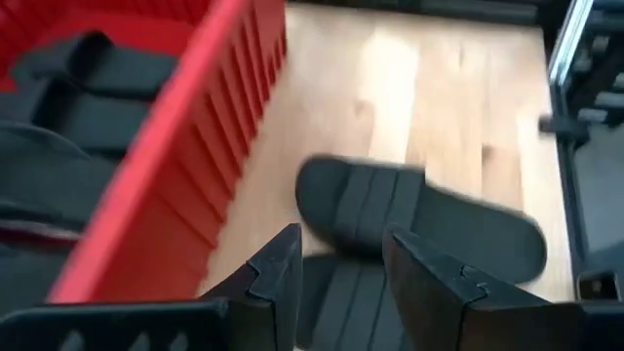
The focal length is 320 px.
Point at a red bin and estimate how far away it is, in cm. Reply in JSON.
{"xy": [137, 261], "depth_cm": 19.4}
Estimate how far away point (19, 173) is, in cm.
31.1
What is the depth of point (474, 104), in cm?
43.5
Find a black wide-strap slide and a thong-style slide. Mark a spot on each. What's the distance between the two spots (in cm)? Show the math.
Black wide-strap slide: pixel (358, 195), depth ≈ 32.1 cm
Thong-style slide: pixel (55, 179), depth ≈ 32.2 cm
Offset across the image ≈ 31.3 cm
Depth offset = 32.2 - 32.1 = 0.1 cm
Straight-line distance = sqrt(offset across the image^2 + depth offset^2) = sqrt(31.3^2 + 0.1^2) = 31.3 cm
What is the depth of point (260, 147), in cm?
42.0
